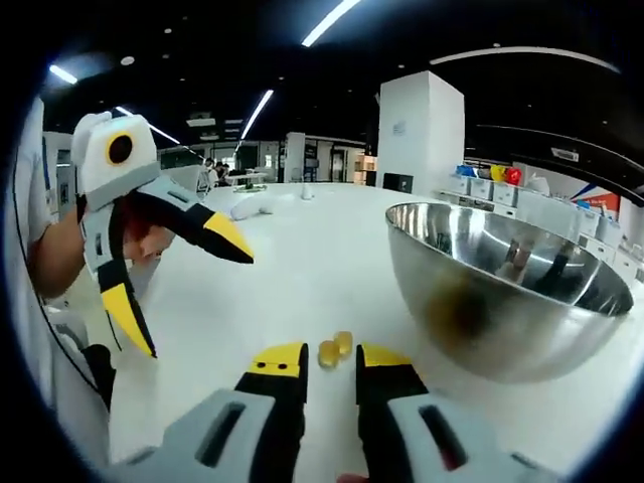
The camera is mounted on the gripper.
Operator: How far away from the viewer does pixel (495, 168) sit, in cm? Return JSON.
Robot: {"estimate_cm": 169.7}
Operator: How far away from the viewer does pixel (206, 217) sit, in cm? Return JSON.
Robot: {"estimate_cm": 12.7}
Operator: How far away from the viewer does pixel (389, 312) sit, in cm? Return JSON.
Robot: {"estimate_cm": 17.7}
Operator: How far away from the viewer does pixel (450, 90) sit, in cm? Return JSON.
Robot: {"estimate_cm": 223.1}
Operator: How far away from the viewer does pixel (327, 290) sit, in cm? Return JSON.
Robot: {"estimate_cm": 20.9}
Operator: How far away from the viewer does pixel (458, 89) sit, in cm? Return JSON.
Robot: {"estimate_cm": 238.5}
